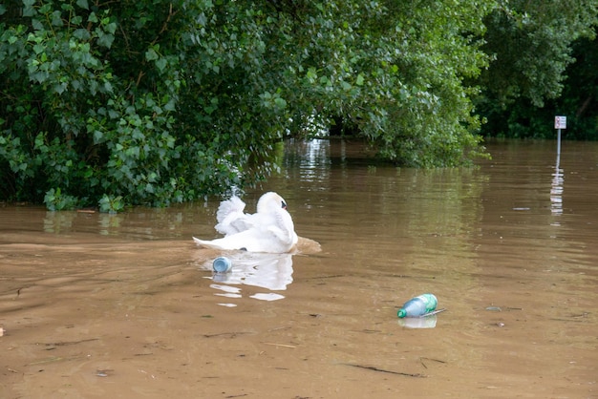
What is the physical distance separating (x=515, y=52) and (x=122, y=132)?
1246 inches

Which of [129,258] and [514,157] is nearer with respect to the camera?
[129,258]

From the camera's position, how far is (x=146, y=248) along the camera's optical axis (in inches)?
366

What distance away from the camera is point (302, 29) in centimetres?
1453

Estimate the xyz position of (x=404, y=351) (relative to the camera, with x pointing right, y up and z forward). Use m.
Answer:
(0.58, -0.84, 5.52)

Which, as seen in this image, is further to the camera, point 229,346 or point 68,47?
point 68,47

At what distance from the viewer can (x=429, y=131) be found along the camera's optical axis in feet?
74.0

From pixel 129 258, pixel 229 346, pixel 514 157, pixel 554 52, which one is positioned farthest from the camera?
pixel 554 52

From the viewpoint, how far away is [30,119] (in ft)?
43.6

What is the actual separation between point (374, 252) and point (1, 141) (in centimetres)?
557

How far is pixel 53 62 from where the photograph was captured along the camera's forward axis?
11664 millimetres

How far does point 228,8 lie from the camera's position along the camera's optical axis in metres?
13.5

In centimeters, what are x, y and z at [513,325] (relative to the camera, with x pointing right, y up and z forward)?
(134, -79, 625)

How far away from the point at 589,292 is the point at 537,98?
125 ft

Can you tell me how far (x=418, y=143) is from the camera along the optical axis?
23641 mm

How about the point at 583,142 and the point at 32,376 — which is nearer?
the point at 32,376

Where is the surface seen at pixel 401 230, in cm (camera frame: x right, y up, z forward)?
(117, -35, 1141)

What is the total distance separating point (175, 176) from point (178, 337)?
8.49 m

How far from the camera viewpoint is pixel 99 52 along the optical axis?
1242 centimetres

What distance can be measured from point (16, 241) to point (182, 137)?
5090 mm

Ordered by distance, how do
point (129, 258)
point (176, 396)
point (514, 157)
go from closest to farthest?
point (176, 396) < point (129, 258) < point (514, 157)

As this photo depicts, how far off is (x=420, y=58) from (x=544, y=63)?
2266cm

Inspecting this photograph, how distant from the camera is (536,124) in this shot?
5728 centimetres
